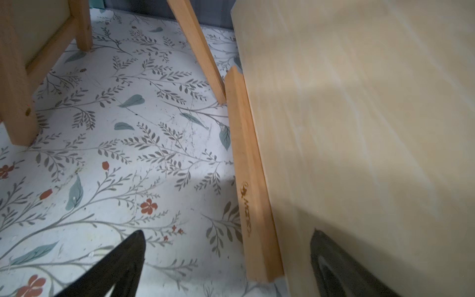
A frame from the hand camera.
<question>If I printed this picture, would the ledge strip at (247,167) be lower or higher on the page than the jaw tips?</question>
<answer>higher</answer>
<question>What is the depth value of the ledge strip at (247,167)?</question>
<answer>about 14.0 centimeters</answer>
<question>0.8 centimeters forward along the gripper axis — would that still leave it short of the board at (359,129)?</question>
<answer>yes</answer>
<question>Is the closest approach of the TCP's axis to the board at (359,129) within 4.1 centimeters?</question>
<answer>no</answer>
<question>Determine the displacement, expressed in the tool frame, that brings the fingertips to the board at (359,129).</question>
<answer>right by 6.6 centimeters / up by 5.7 centimeters / forward by 1.8 centimeters</answer>
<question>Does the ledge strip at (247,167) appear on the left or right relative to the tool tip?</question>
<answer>right</answer>
